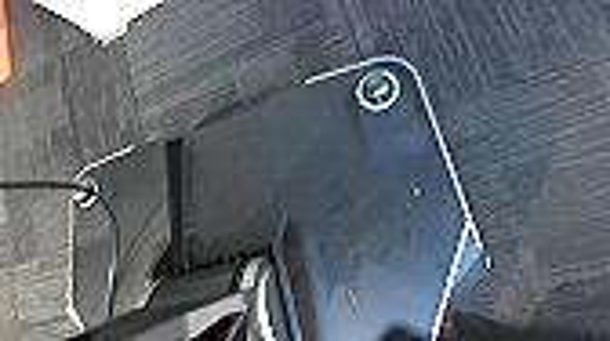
Of the point at (143, 183) and the point at (375, 208), the more distant from the viewpoint is the point at (143, 183).
Of the point at (263, 299) and the point at (524, 110), the more distant from the viewpoint is the point at (524, 110).
The point at (564, 201) lies at roughly 22.8 in from the camera.
The range from the camera to the point at (194, 146) is 22.6 in.
The distance between the lens and the point at (118, 157) is 22.9 in.
The direct distance between the point at (564, 201) and the point at (524, 110) works out to 7.2 in.
